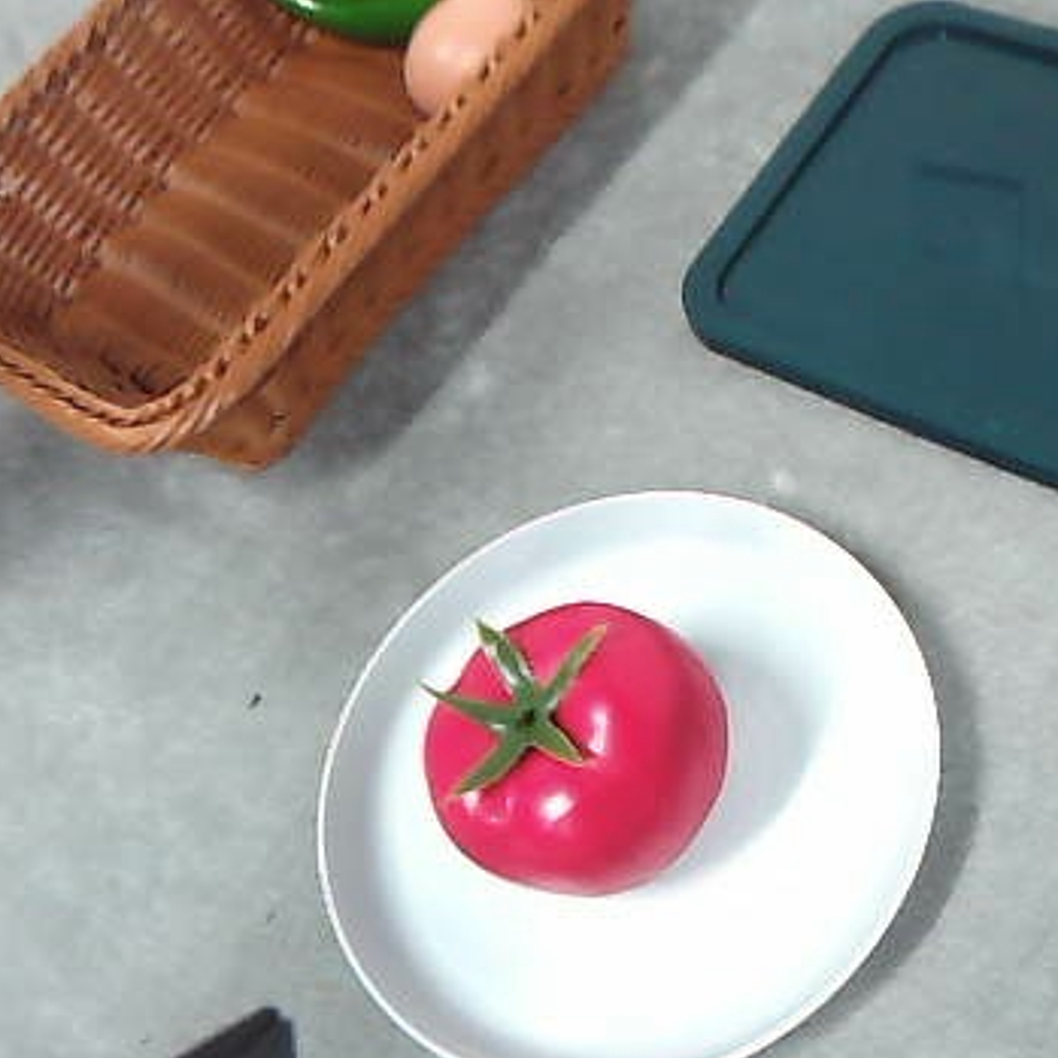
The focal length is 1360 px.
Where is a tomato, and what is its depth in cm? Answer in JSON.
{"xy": [586, 747], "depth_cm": 34.6}
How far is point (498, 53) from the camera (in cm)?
45.5
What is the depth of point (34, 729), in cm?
47.0
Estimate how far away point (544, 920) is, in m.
0.393
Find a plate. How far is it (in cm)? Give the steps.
Location: (813, 865)
Endpoints: (398, 1026), (859, 565)
Apparent span = sqrt((859 - 398)^2 + (1026 - 565)^2) = 652 px
True span: about 18.5 cm
Depth = focal length * true span / apparent span = 1360 * 18.5 / 652 = 38.6 cm
